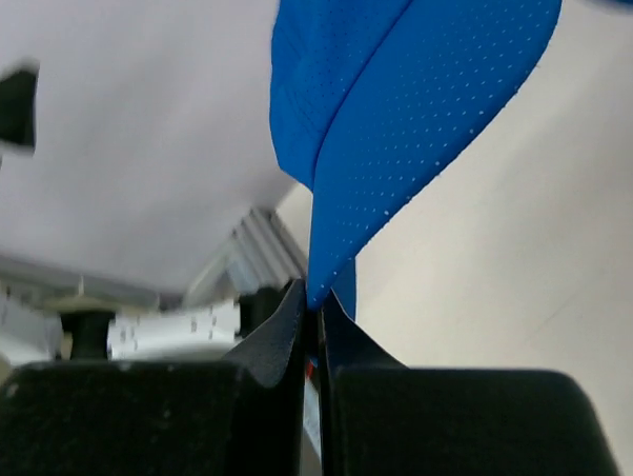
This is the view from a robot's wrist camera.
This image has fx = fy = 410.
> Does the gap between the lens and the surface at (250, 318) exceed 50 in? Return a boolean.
false
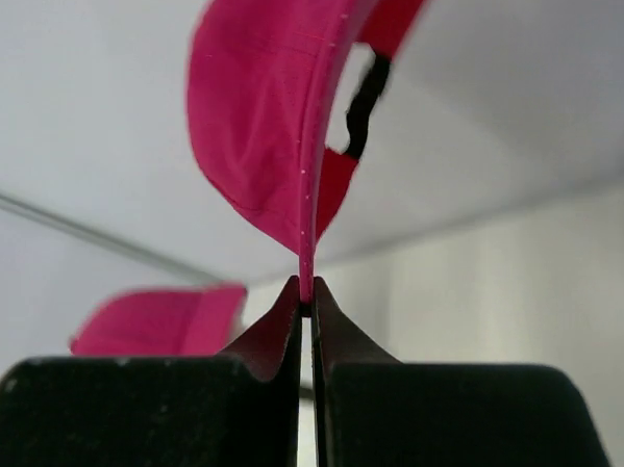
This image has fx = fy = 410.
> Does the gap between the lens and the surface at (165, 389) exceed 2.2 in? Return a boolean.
false
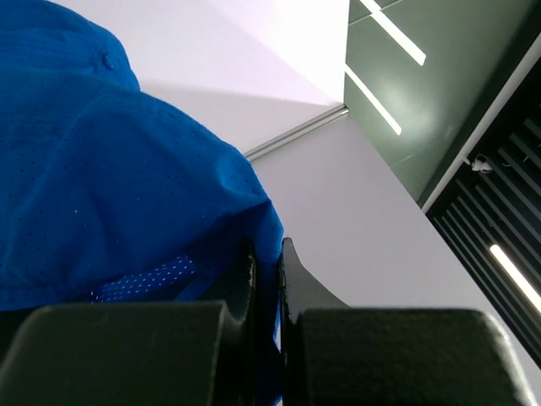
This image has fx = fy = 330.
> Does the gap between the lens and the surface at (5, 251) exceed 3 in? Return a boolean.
true
